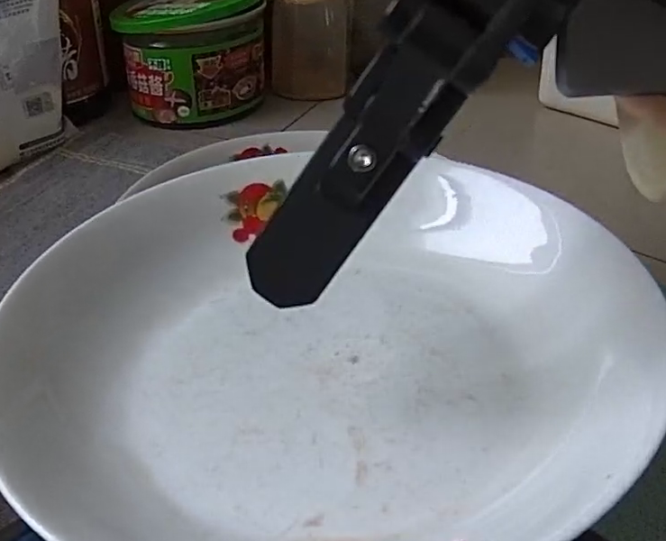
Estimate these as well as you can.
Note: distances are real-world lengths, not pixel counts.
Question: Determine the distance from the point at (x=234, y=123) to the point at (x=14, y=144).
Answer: 143 mm

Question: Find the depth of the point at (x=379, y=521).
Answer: 135 mm

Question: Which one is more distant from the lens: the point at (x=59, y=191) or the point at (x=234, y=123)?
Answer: the point at (x=234, y=123)

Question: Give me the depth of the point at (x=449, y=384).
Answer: 168 mm

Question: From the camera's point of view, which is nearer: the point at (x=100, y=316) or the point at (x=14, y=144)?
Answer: the point at (x=100, y=316)

